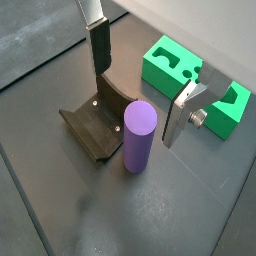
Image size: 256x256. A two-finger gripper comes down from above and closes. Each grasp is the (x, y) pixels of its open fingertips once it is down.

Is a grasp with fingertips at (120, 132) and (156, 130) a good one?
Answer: Yes

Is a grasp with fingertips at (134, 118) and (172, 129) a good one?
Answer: No

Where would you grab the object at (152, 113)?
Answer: [[118, 128], [160, 137]]

